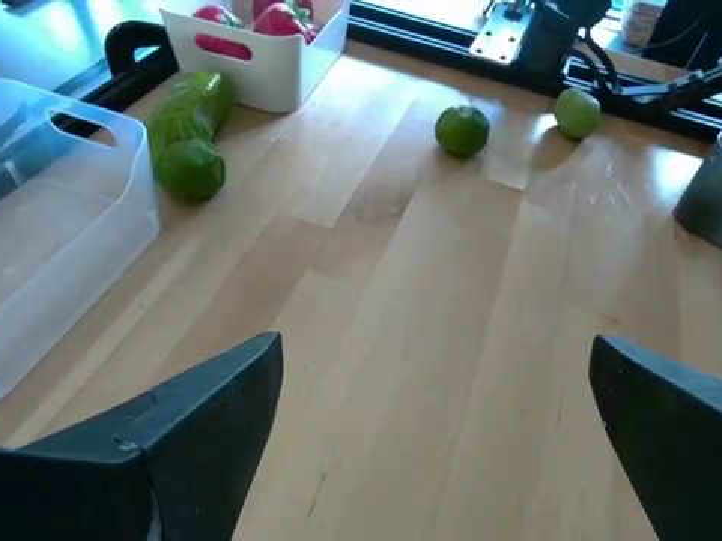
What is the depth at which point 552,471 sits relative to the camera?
286 mm

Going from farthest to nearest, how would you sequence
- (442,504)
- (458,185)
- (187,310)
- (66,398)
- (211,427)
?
(458,185)
(187,310)
(66,398)
(442,504)
(211,427)

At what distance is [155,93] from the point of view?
50.0 cm

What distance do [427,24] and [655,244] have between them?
39.4 centimetres

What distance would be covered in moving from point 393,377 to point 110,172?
271mm

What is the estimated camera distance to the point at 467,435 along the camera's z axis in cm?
29.7

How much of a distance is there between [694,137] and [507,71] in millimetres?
226

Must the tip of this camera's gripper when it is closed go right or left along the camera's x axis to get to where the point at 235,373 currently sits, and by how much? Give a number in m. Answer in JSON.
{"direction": "left", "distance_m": 0.039}

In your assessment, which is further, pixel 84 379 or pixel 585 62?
pixel 585 62

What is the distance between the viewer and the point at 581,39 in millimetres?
545

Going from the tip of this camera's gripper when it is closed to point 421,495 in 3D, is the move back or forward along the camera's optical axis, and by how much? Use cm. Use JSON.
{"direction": "forward", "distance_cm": 16.5}

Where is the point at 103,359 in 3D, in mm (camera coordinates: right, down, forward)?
(-161, 56, 315)

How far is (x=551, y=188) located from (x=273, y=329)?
0.294 m

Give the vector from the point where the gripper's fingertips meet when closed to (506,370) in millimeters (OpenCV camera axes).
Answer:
(82, 48, 219)

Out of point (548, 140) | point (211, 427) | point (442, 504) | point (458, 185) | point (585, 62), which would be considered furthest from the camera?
point (585, 62)

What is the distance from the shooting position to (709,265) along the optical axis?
405 millimetres

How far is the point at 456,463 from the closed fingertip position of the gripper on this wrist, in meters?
0.205

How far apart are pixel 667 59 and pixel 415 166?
61.6 cm

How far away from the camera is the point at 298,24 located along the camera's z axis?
1.578 feet

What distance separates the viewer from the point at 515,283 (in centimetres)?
37.7

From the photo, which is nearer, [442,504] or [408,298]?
[442,504]

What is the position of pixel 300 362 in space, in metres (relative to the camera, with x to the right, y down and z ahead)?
(-0.039, 0.061, 0.322)

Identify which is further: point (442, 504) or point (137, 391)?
point (137, 391)

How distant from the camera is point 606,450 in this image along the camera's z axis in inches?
11.65

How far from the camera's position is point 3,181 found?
1.280 ft

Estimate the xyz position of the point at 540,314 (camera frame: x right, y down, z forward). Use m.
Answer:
(0.136, 0.033, 0.359)

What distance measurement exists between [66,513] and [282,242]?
34.2cm
